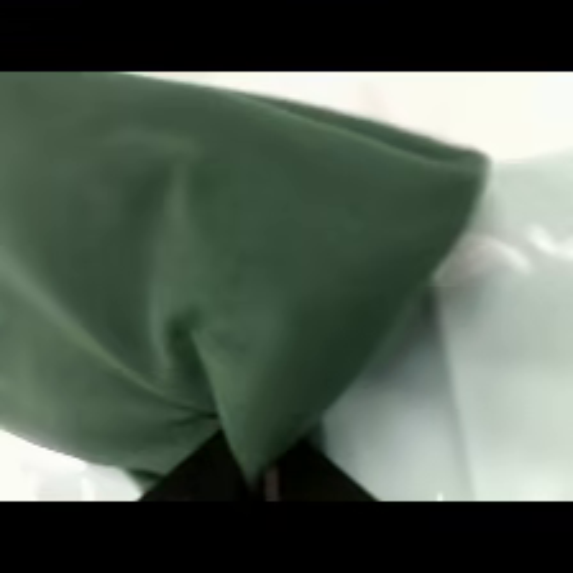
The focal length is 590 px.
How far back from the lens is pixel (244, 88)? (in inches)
Depth: 6.7 inches.
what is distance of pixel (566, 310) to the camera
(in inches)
Maybe 5.2 inches.
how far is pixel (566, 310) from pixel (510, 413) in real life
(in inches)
My estimate is 1.3 inches.
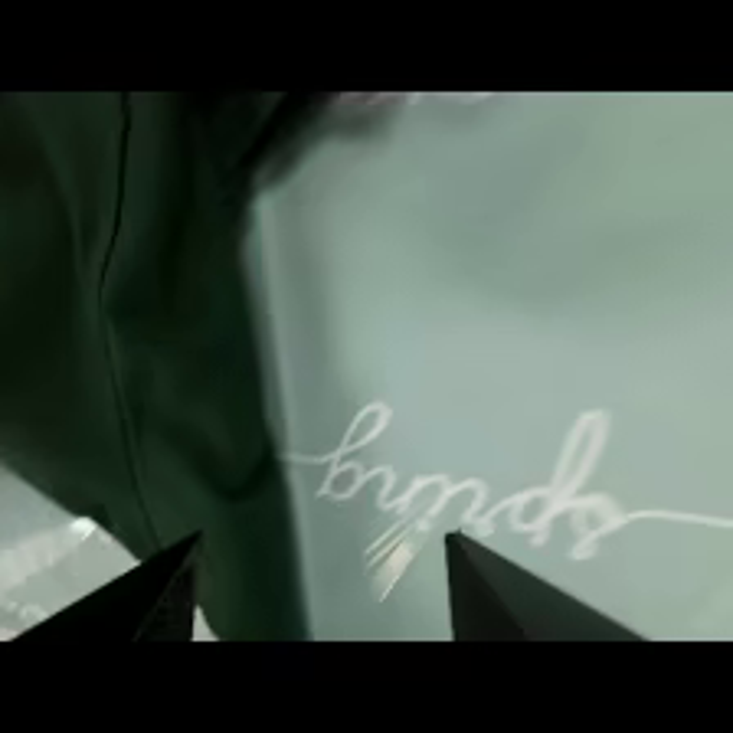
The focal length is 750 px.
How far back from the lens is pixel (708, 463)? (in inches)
Depth: 7.6 inches.
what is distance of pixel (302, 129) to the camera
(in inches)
Maybe 9.0 inches.
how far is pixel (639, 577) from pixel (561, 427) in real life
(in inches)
My estimate is 1.9 inches.
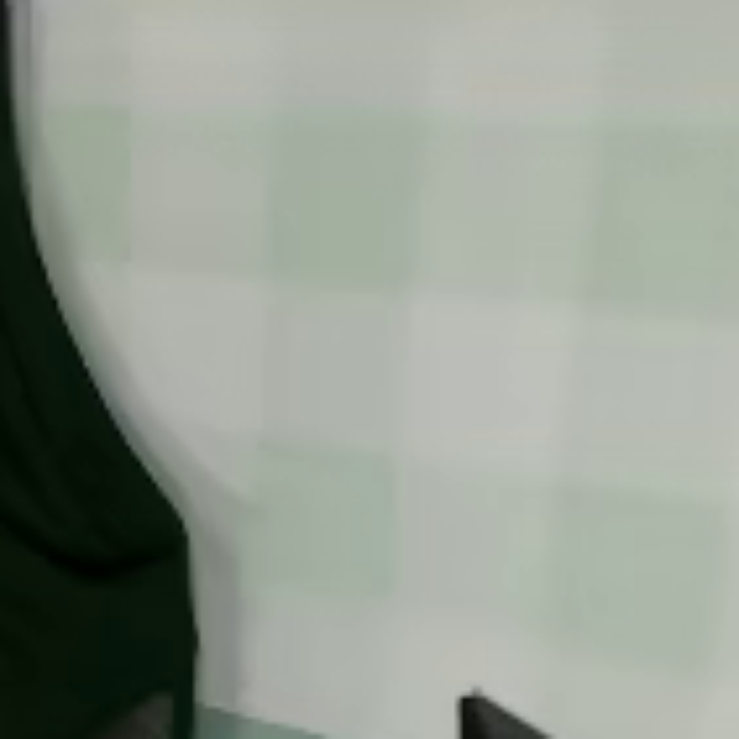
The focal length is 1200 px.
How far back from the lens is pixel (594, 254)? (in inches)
Depth: 11.1 inches.
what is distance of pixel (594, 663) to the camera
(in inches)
Maybe 11.5 inches.
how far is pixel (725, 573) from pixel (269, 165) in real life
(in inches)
My estimate is 5.8 inches.
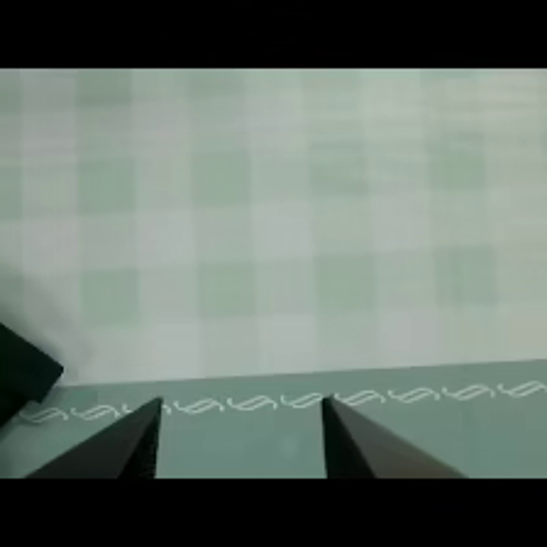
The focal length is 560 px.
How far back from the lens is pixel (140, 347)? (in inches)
Depth: 15.1 inches.
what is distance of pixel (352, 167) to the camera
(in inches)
Maybe 15.6 inches.
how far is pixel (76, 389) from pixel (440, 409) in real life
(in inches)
My estimate is 9.7 inches.
